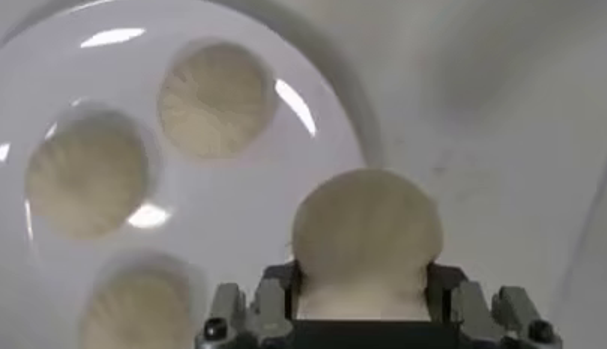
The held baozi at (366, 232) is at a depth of 9 inches.
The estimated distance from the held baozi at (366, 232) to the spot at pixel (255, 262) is 9 inches.
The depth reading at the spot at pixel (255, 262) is 17 inches.
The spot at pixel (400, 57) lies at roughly 17 inches from the camera.
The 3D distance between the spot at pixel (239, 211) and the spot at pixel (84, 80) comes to 6 inches.
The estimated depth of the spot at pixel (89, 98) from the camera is 16 inches.
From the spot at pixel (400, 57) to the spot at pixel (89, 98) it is 10 inches.
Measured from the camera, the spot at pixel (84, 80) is 16 inches away.
